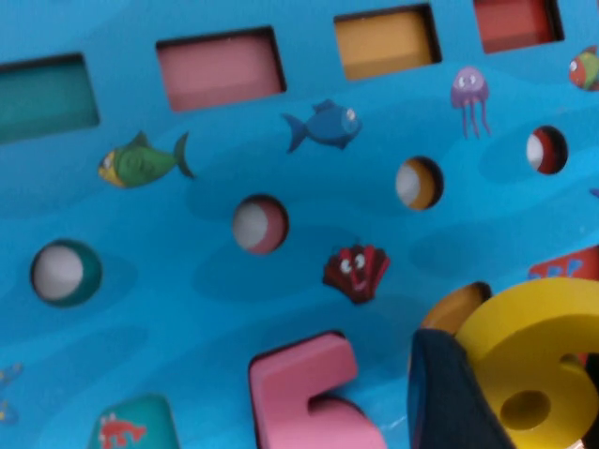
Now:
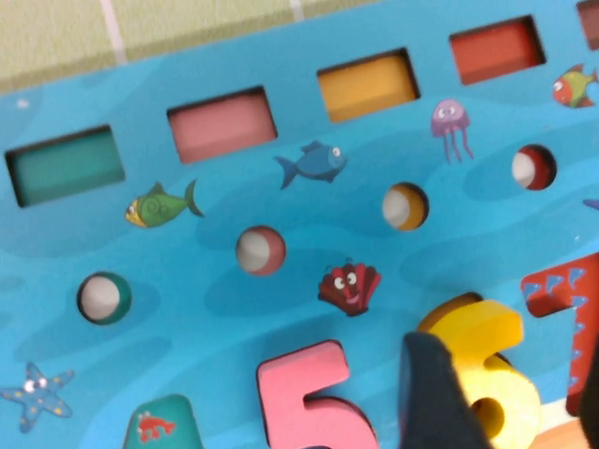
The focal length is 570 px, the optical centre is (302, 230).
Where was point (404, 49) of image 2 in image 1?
[427, 5]
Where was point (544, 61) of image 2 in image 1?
[562, 37]
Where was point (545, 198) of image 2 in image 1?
[555, 184]
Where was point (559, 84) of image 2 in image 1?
[574, 64]
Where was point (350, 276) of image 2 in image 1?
[358, 258]
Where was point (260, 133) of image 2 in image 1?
[266, 83]
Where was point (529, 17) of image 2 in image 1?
out of view
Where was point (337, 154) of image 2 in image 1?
[351, 117]
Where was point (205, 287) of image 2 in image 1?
[193, 264]
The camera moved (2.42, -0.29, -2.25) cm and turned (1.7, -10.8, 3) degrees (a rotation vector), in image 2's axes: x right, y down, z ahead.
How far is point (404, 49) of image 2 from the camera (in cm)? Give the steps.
Match in image 1: (427, 5)
Lens distortion: small
With the camera's turn undone = (427, 5) rotated by (-1.7, 10.8, -3) degrees = (531, 2)
Disparity in x = 531 - 404 = 127 px
Pixels from centre = 531 - 302 = 229 px
Depth = (focal length * move right - pixels from centre * move ahead) / disparity = (570 * 2.42 - 229 * (-2.25)) / 127 = (1379.4 - (-515.25)) / 127 = 1894.65 / 127 = 14.9 cm
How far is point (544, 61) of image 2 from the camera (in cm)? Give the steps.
Match in image 1: (562, 37)
Lens distortion: small
With the camera's turn undone = (562, 37) rotated by (-1.7, 10.8, -3) degrees = (690, 18)
Disparity in x = 690 - 544 = 146 px
Pixels from centre = 690 - 302 = 388 px
Depth = (focal length * move right - pixels from centre * move ahead) / disparity = (570 * 2.42 - 388 * (-2.25)) / 146 = (1379.4 - (-873)) / 146 = 2252.4 / 146 = 15.4 cm
